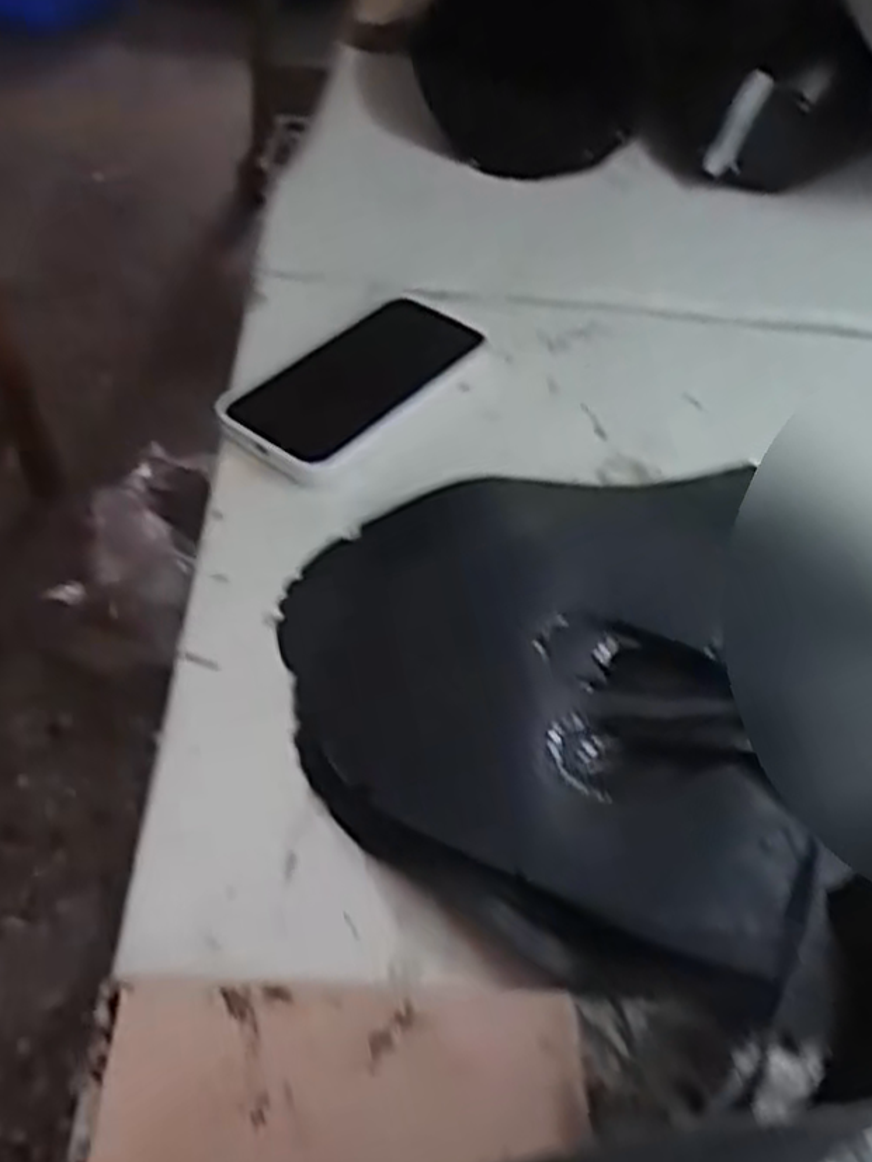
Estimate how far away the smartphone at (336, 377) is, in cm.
62.0
